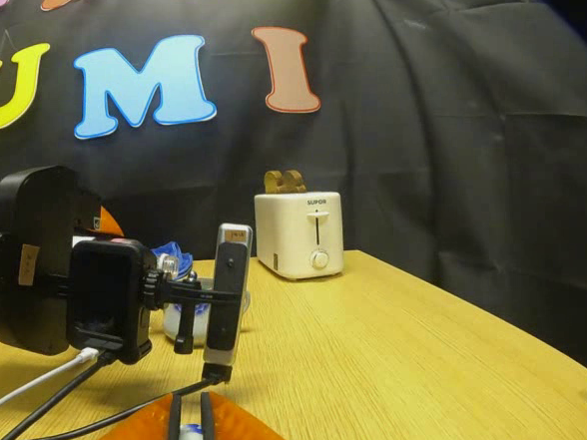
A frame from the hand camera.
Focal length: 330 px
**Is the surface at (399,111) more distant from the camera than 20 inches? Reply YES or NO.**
YES

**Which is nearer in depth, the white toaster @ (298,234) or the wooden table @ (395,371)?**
the wooden table

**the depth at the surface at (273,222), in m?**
It's 0.575 meters away.

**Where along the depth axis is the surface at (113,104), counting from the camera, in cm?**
63.5 centimeters.

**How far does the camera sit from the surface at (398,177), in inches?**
Approximately 31.1 inches.

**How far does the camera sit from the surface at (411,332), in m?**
Close to 0.339 meters.

